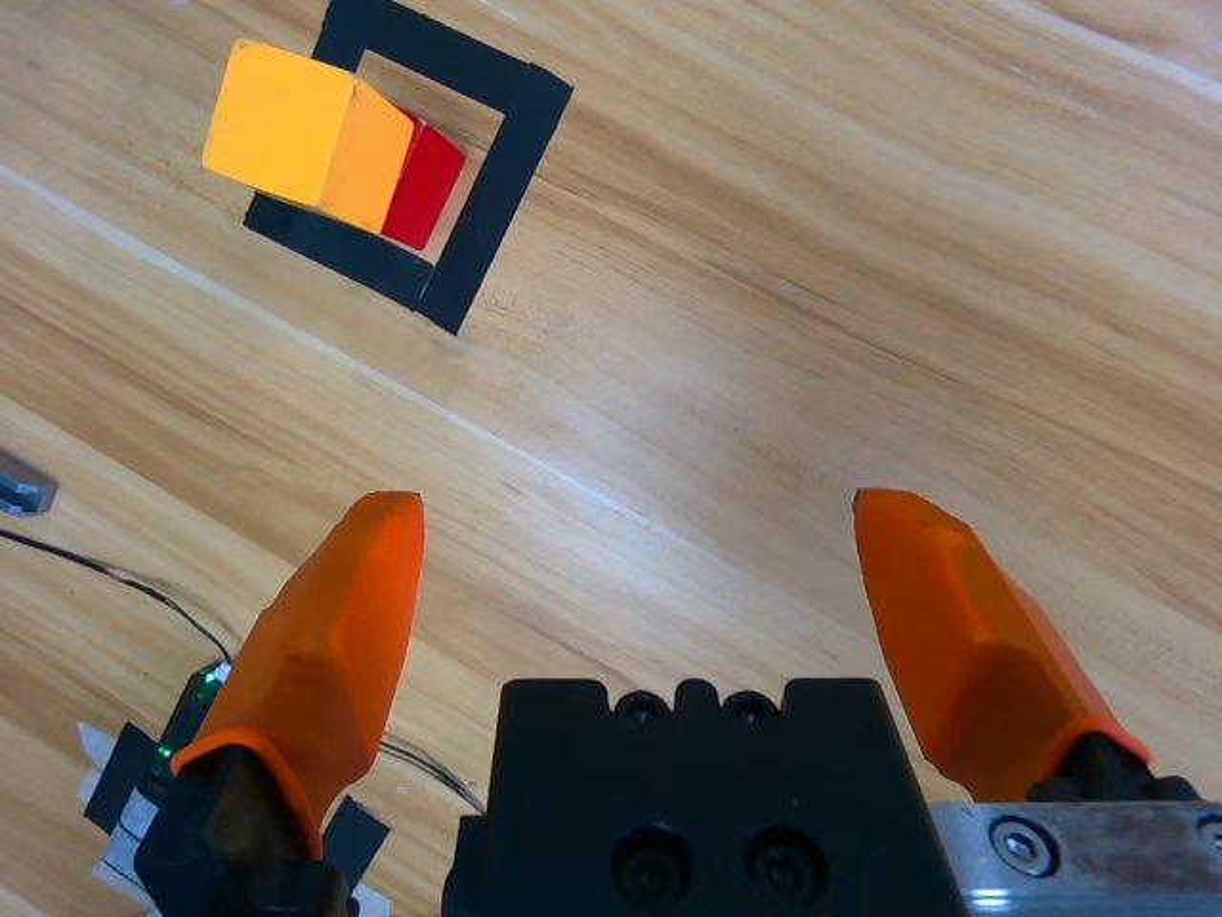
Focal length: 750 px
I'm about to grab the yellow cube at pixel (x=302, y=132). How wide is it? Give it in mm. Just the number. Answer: 38
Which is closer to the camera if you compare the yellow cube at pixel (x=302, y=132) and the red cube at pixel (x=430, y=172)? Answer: yellow cube
